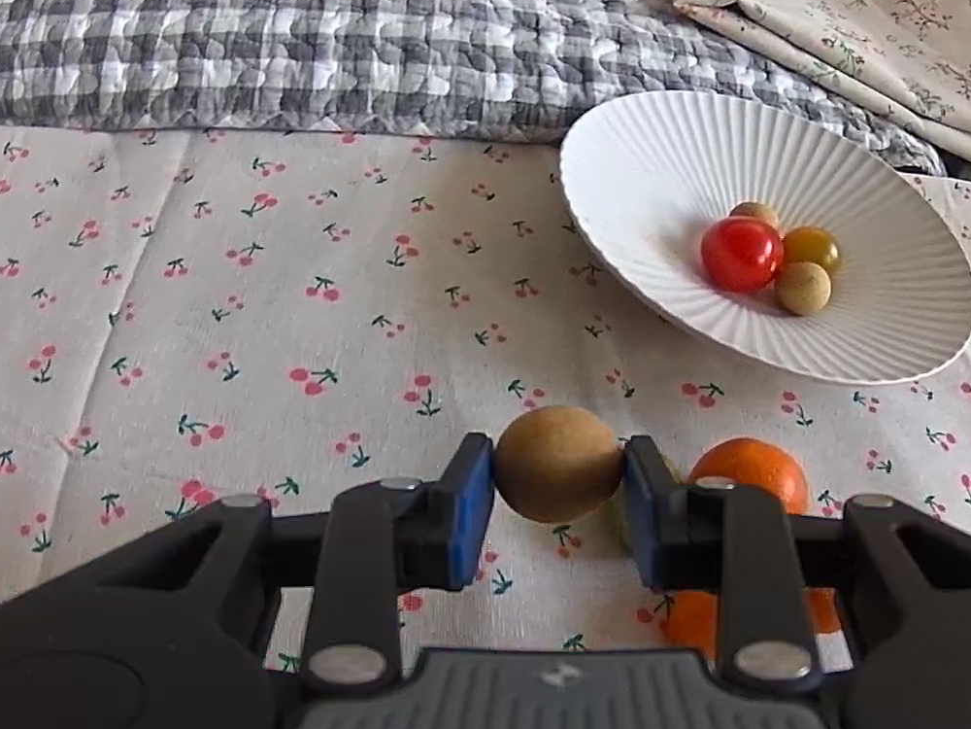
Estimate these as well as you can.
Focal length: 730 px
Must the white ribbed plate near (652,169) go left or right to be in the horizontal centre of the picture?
left
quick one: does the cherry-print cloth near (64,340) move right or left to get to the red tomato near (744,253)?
right
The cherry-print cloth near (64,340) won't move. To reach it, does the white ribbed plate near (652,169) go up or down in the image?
down
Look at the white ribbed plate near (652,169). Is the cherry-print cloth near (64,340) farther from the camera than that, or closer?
closer
